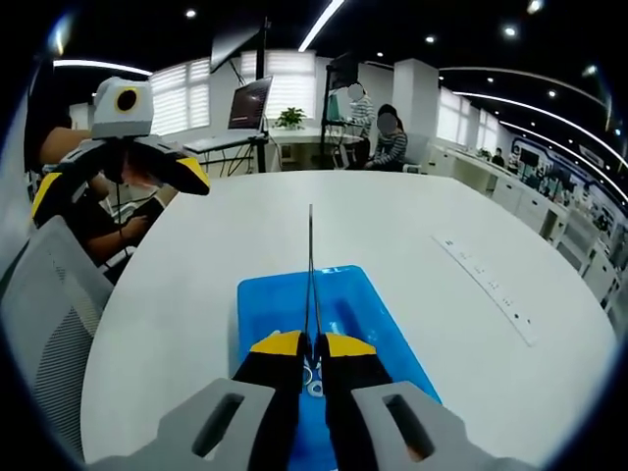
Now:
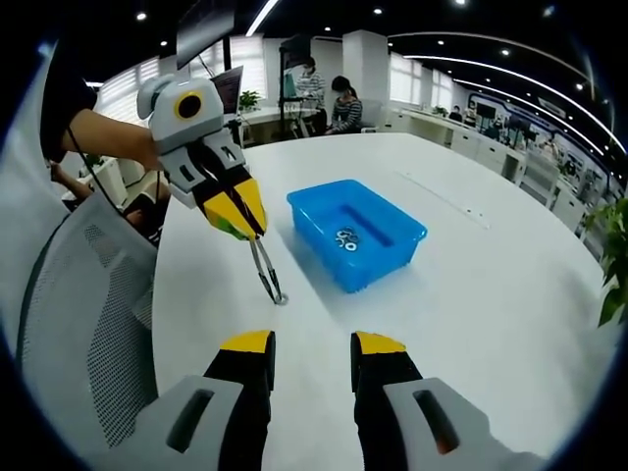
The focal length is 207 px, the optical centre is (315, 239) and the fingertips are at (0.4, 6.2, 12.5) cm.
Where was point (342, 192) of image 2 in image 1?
[341, 283]
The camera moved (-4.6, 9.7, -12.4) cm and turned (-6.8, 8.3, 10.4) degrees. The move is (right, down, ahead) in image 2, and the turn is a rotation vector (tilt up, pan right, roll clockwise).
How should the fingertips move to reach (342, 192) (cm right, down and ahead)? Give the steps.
Match in image 1: (341, 283)
Lens distortion: small
Without the rotation = (341, 283) rotated by (6.8, -8.3, -10.4) degrees = (316, 255)
Parallax in y = 255 - 192 = 63 px
Pixels from centre = 255 - 239 = 16 px
Depth = (focal length * move down - pixels from centre * move ahead) / parallax = (207 * 9.7 - 16 * (-12.4)) / 63 = (2007.9 - (-198.4)) / 63 = 2206.3 / 63 = 35.0 cm
Right of the camera ≈ 4.7 cm
Down from the camera ≈ -8.1 cm
From the fingertips = (right, down, depth) - fingertips = (4.7, -8.1, 35.0) - (0.4, 6.2, 12.5) = (4.3, -14.3, 22.5) cm
Between the fingers? no
